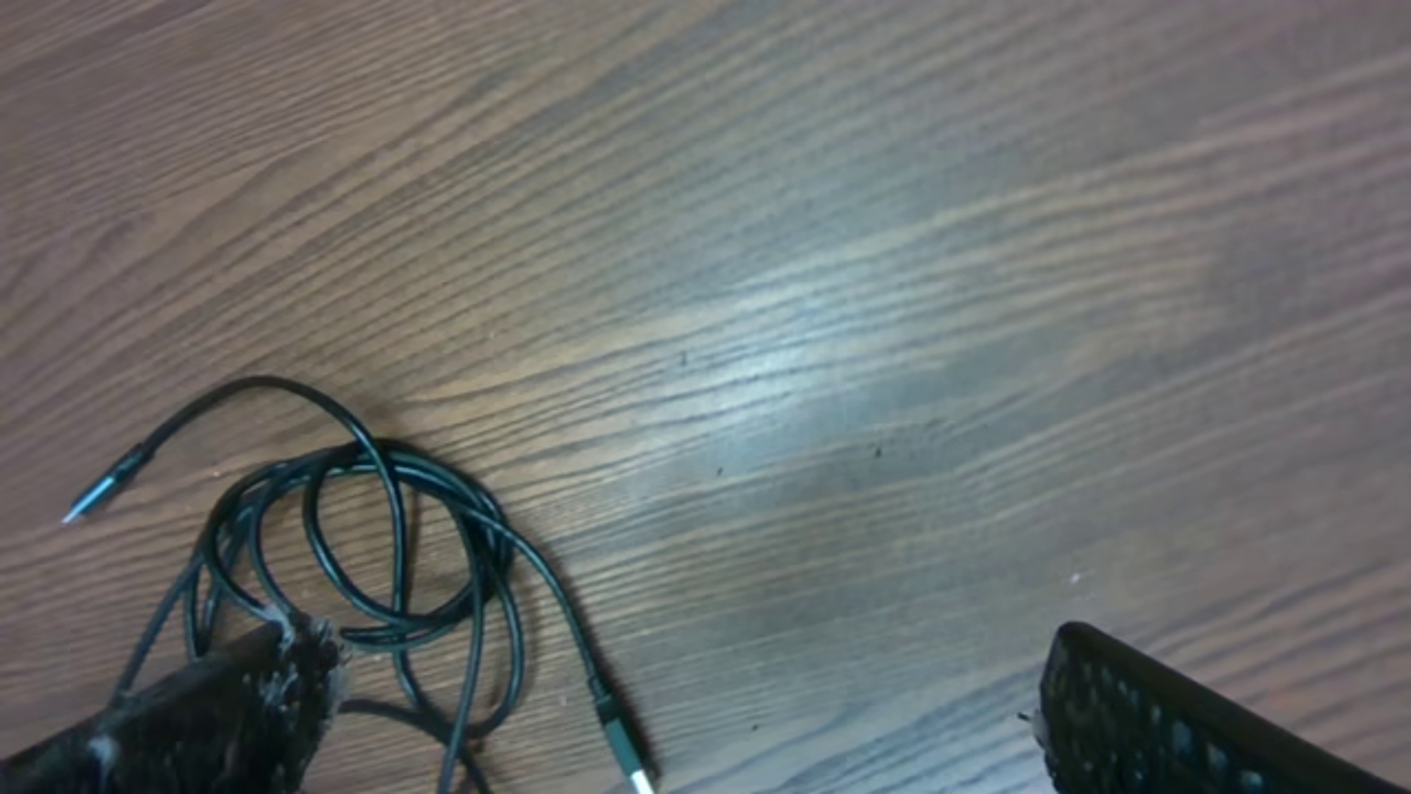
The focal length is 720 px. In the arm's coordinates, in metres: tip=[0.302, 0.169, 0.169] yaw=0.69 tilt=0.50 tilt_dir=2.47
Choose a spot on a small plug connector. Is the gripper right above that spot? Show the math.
Small plug connector: pixel (100, 492)
Spot straight below the gripper: (753, 515)
Offset right in the image ≈ -0.279 m
Offset up in the image ≈ 0.005 m
Image right, in the arm's axes = (cos(yaw), sin(yaw)) = (cos(0.69), sin(0.69)) = (0.771, 0.637)
Image up, in the arm's axes = (-sin(yaw), cos(yaw)) = (-0.637, 0.771)
Move = offset right · image right + offset up · image up = -0.279 · (0.771, 0.637) + 0.005 · (-0.637, 0.771) = (-0.218, -0.174) m
Goal = tip + move = (0.302, 0.169) + (-0.218, -0.174) = (0.084, -0.005) m
Distance to move = √((-0.218)² + (-0.174)²) = 0.279 m
Lined up (within 0.02 m)? 0.279 ≥ 0.02, so no
